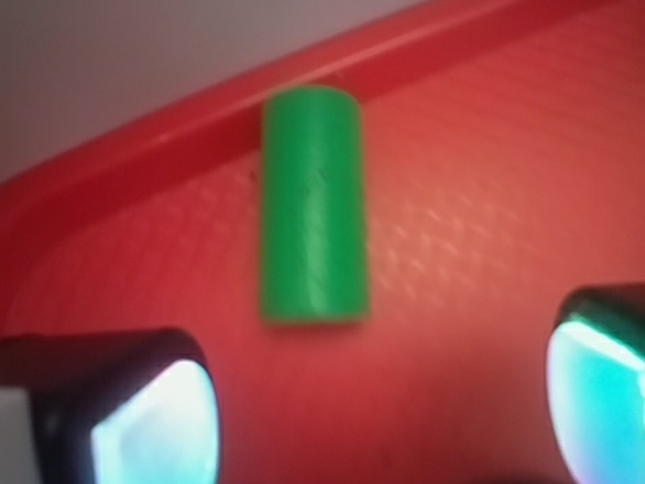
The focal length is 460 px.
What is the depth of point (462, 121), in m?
0.16
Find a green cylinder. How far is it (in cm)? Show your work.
Pixel: (315, 264)
Edge pixels: (314, 87), (314, 321)
Apparent span = 321 - 87 = 234 px
True span ≈ 7.2 cm
Distance from the camera = focal length × true span / apparent span = 460 × 7.2 / 234 = 14.2 cm
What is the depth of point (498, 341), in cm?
14.3
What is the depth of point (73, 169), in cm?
14.0
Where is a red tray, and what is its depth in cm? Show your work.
Pixel: (546, 154)
Edge pixels: (364, 28), (534, 478)
Apparent span = √((534 - 364)² + (478 - 28)²) = 481 px
True span ≈ 15.3 cm
Distance from the camera = focal length × true span / apparent span = 460 × 15.3 / 481 = 14.6 cm
